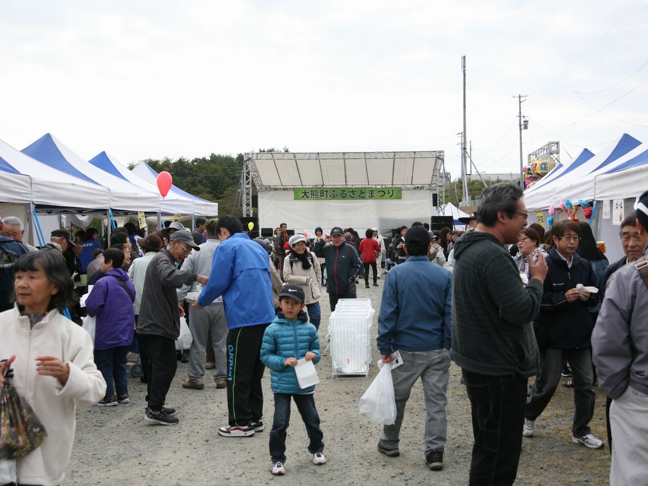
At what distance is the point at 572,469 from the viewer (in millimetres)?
4238

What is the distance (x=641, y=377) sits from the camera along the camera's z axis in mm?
2425

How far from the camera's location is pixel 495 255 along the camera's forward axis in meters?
2.87

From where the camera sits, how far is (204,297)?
506 cm

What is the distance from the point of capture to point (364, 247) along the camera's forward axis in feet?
57.1

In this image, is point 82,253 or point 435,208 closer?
point 82,253

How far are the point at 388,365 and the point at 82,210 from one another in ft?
35.4

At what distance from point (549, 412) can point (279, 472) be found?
2.91m

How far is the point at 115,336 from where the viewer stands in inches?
239

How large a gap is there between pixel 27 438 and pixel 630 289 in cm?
256

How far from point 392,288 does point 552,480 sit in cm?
177

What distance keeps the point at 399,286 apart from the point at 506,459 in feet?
5.66

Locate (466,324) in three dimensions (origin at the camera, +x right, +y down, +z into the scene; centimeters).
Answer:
(75, 43, 305)

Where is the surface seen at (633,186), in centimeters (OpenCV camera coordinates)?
(375, -69, 693)

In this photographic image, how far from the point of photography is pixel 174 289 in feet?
18.8

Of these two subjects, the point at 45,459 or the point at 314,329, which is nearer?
the point at 45,459

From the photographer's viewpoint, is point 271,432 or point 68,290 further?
point 271,432

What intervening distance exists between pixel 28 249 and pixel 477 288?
4369 millimetres

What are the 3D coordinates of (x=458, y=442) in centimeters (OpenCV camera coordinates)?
(114, 169, 488)

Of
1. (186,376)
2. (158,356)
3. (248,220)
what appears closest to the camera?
(158,356)

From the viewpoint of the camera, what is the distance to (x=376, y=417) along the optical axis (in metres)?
4.25

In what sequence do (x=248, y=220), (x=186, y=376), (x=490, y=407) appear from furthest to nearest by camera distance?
(x=248, y=220) → (x=186, y=376) → (x=490, y=407)

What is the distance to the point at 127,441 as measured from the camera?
5.12m
